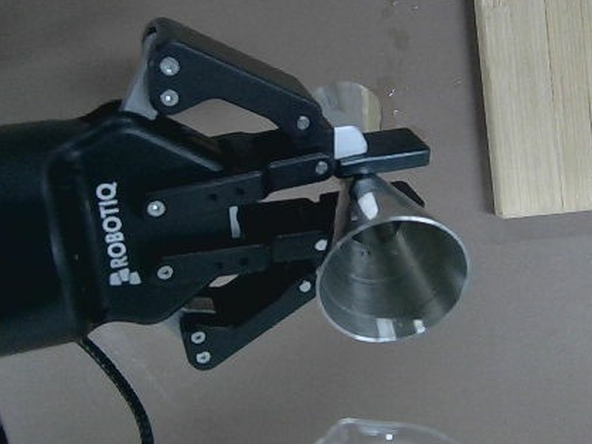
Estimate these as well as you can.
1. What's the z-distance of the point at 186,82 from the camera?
around 18.9 centimetres
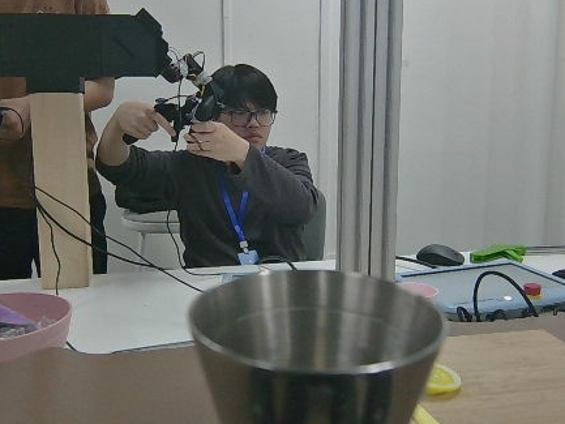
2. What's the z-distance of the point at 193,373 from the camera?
around 61.4 centimetres
